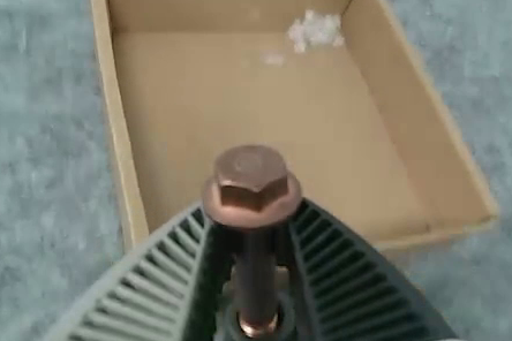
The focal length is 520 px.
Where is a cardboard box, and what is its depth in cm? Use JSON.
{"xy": [356, 118], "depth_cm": 28.6}
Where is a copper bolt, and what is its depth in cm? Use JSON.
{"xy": [251, 196], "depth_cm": 10.8}
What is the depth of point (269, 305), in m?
0.129
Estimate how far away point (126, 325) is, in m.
0.085
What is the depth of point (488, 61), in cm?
35.1
